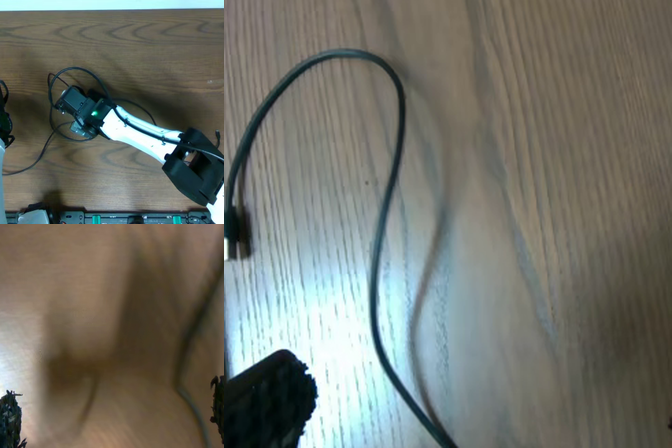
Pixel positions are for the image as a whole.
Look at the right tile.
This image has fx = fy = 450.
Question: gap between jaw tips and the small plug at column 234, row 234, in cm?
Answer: 24.6 cm

